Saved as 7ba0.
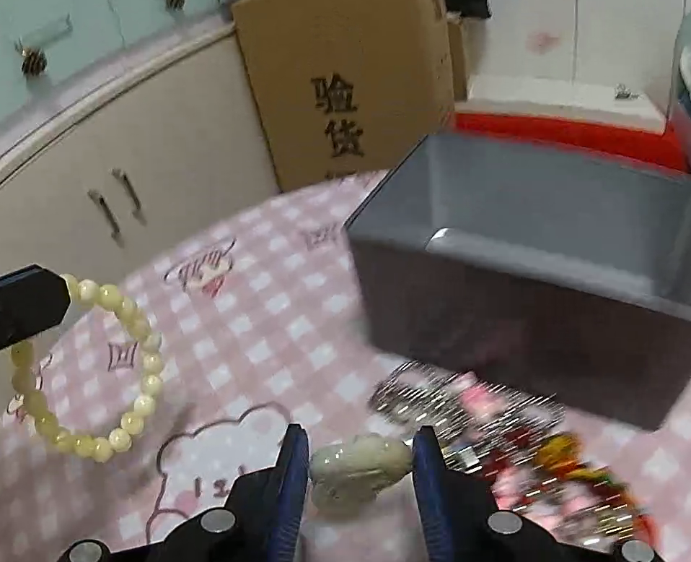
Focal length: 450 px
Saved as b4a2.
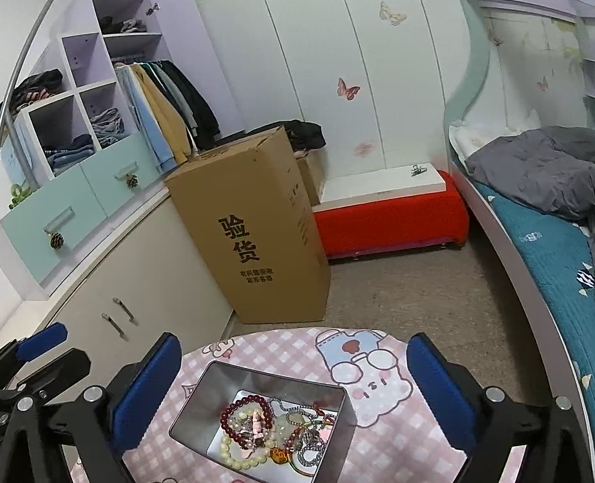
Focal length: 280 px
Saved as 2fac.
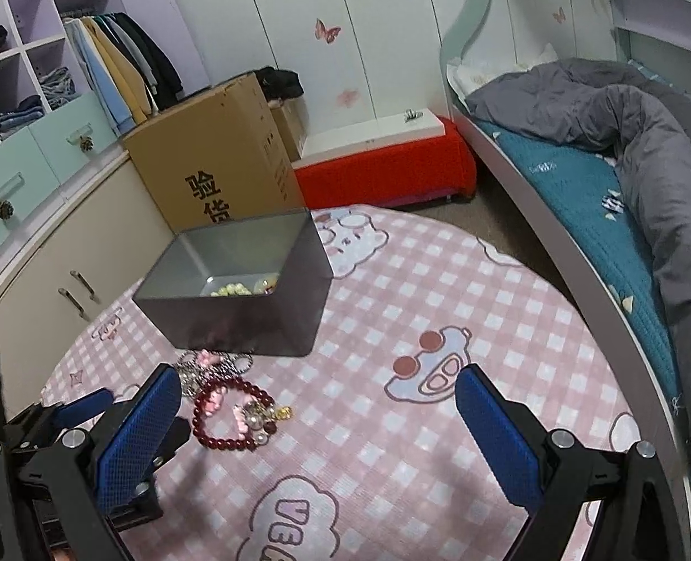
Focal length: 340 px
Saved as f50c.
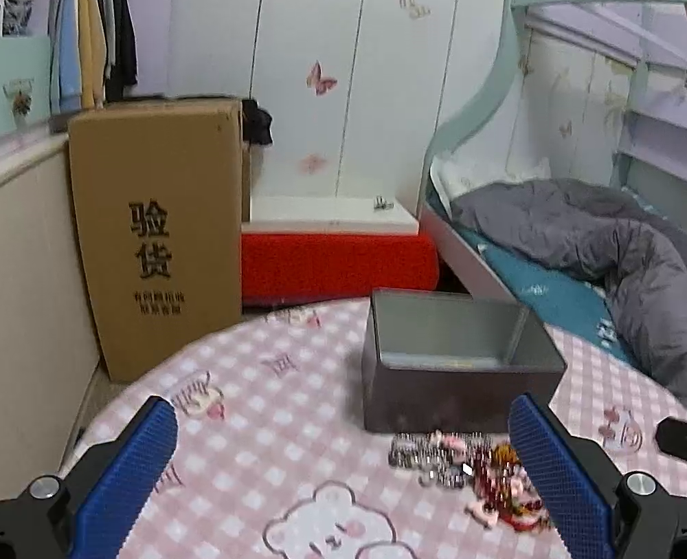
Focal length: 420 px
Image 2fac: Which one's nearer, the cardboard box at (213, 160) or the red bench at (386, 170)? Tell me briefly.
It looks like the cardboard box is nearer.
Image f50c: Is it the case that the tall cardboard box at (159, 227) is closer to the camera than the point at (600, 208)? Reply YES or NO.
YES
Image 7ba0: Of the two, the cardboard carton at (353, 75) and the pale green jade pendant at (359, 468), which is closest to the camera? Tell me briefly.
It looks like the pale green jade pendant is nearer.
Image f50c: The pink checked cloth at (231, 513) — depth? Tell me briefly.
22.6 centimeters, roughly.
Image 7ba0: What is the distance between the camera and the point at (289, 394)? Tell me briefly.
About 20.1 centimeters from the camera.
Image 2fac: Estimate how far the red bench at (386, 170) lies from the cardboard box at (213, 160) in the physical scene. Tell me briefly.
Around 72.7 centimeters, point to point.
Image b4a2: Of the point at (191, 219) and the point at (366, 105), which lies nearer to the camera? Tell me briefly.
The point at (191, 219) is closer to the camera.
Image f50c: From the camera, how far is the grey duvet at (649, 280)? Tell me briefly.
Estimated at 89.0 centimeters.
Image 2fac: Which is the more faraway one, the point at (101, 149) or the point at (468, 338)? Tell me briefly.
Looks like the point at (101, 149).
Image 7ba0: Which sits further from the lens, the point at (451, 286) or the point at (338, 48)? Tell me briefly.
The point at (338, 48).
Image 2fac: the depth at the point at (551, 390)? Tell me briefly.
I'd estimate 17.9 centimeters.
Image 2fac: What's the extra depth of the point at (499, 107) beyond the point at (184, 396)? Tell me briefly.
The point at (499, 107) sits 84.6 centimeters further back.
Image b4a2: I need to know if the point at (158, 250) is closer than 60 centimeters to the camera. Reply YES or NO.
NO
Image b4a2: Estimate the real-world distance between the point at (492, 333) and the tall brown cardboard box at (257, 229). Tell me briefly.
About 104.4 centimeters apart.
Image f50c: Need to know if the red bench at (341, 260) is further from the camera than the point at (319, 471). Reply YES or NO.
YES
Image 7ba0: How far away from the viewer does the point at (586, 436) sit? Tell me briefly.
15.4 centimeters from the camera.
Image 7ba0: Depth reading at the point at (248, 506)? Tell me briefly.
It's about 8.5 centimeters away.
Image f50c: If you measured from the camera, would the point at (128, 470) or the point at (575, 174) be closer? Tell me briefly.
The point at (128, 470) is in front.
